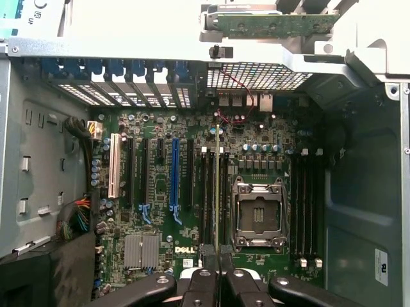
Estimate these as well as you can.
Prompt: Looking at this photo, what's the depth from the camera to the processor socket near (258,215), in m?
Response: approx. 0.343 m

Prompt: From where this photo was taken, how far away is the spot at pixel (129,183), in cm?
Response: approx. 34.1 cm

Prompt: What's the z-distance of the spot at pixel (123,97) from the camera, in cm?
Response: approx. 30.9 cm

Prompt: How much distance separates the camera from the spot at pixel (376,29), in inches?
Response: approx. 15.2 in

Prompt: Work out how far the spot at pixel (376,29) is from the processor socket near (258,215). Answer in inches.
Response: approx. 13.5 in

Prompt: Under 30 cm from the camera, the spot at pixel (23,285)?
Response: yes

